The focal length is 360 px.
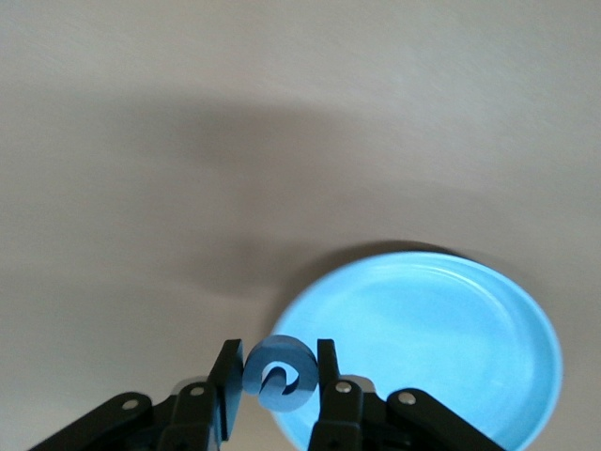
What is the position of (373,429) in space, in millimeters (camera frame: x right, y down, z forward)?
(20, 59, 105)

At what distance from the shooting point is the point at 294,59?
21.6cm

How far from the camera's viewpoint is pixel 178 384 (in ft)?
0.894

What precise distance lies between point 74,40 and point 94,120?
0.156 ft

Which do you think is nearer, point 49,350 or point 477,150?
point 477,150

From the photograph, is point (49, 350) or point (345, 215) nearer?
point (345, 215)

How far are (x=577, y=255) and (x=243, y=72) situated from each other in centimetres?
24.6

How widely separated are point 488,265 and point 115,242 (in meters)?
0.262

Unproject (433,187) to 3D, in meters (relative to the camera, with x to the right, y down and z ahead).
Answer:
(0.084, -0.025, 0.233)

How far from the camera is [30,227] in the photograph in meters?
0.262

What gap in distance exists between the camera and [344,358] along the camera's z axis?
0.267 metres

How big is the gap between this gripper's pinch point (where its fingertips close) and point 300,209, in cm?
10.7

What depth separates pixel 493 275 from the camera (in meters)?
0.223

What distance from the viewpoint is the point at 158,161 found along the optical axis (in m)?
0.241

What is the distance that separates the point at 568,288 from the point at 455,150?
126 mm

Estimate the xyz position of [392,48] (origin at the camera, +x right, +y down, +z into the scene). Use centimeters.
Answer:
(5.3, -10.4, 21.1)

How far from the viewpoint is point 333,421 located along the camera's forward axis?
3.74 inches

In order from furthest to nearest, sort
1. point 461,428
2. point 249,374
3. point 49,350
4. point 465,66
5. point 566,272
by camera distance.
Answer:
point 49,350 > point 566,272 > point 465,66 > point 249,374 > point 461,428

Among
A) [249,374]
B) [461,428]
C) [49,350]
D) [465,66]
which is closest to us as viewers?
[461,428]

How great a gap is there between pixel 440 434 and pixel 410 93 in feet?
0.607

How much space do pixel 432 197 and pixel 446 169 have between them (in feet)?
0.064

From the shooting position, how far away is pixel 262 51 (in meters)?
0.216

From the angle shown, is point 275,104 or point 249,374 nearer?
point 249,374

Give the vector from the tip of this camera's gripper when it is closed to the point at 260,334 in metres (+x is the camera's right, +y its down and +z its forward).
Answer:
(-0.021, 0.021, 0.110)

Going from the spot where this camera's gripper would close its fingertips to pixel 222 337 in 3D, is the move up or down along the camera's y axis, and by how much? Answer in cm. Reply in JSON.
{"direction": "down", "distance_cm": 2.5}

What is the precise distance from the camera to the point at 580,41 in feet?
0.664

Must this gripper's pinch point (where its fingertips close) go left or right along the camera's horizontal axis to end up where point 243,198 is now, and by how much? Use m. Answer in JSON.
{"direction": "left", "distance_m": 0.029}
